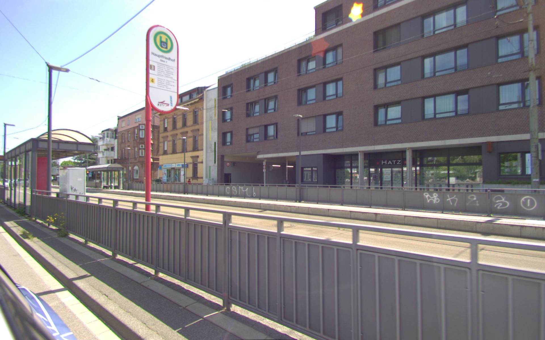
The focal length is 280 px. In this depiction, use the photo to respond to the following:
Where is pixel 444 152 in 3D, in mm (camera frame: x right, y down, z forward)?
(13073, -1172, 20952)

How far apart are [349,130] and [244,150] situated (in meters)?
13.3

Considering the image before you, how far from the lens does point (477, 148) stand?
1963 centimetres

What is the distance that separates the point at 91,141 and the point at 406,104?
65.9 ft

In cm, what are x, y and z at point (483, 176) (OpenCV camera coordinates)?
(1348, 47, 1770)

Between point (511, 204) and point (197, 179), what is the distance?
35.5 meters

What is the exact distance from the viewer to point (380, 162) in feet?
79.6

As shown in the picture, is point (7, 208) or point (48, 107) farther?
point (7, 208)

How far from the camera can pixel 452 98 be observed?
19426mm

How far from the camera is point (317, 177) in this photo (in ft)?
85.6

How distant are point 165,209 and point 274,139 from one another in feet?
57.6

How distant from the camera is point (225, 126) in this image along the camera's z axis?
117 ft

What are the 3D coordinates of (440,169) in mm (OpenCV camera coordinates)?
(12909, 34, 21241)

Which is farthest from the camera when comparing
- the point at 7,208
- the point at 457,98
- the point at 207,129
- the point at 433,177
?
the point at 207,129

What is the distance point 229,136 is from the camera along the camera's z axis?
116ft

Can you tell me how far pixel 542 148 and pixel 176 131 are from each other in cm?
4168

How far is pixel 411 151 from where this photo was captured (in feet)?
68.8

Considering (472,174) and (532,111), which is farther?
(472,174)

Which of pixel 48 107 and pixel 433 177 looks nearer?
pixel 48 107

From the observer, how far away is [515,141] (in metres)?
16.7

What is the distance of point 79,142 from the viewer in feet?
37.0

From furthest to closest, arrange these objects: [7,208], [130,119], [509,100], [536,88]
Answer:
1. [130,119]
2. [509,100]
3. [536,88]
4. [7,208]

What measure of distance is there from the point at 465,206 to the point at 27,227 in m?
13.9
